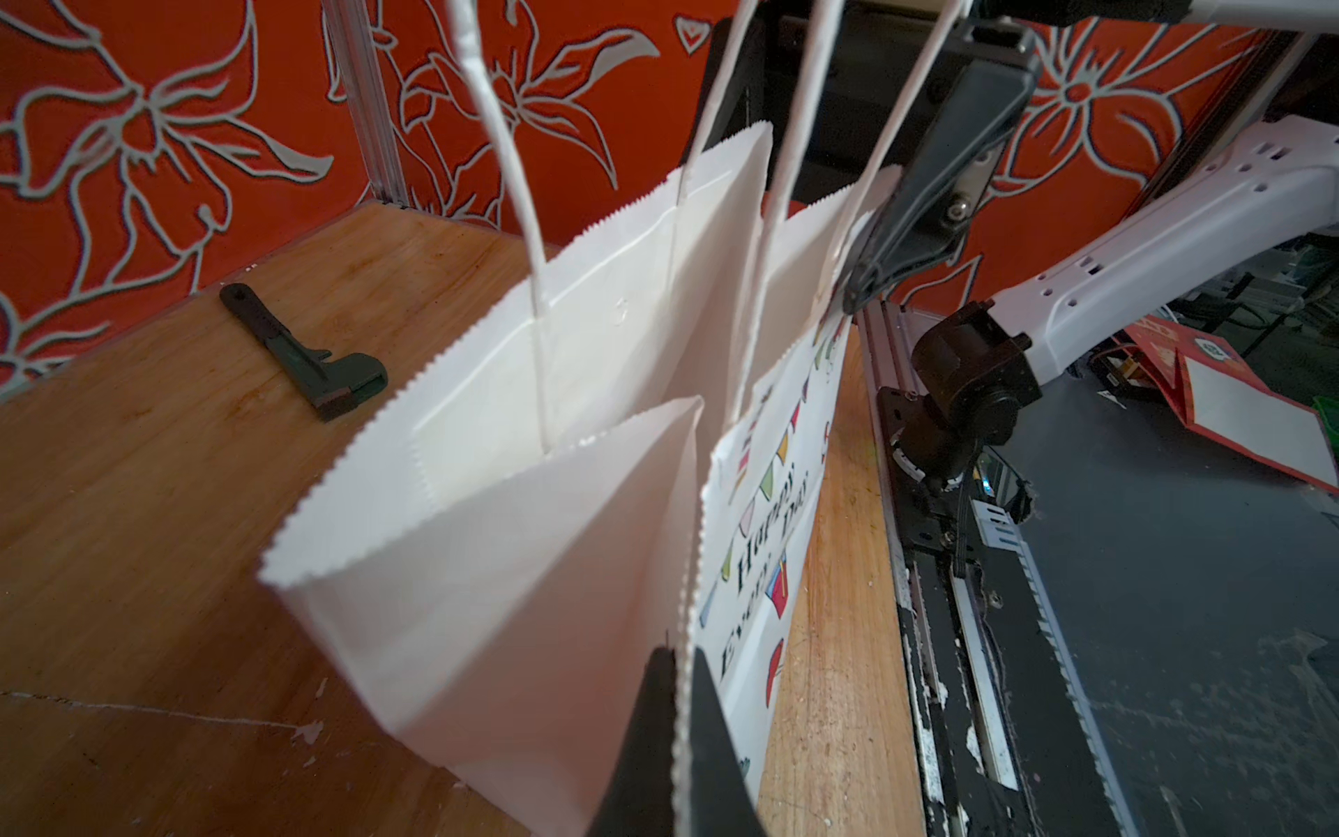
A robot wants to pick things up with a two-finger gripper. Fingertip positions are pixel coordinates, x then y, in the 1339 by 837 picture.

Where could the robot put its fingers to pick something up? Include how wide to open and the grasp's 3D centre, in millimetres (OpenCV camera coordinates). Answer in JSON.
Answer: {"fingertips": [[257, 359], [310, 339]], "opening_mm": 45, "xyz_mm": [-372, -50, 443]}

